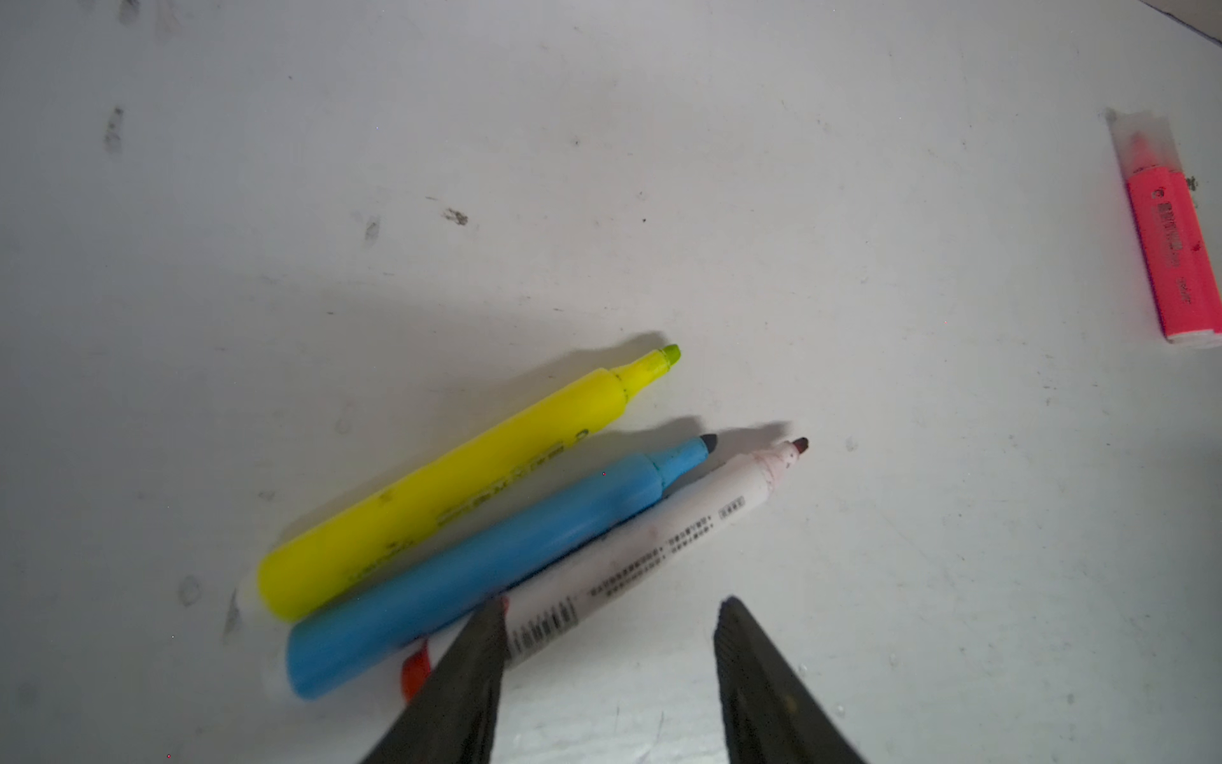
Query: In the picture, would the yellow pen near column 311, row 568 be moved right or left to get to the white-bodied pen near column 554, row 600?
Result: Right.
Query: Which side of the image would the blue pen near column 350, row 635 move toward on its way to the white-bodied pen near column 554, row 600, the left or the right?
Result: Right.
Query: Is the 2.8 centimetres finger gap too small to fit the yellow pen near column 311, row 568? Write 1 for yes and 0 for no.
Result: 0
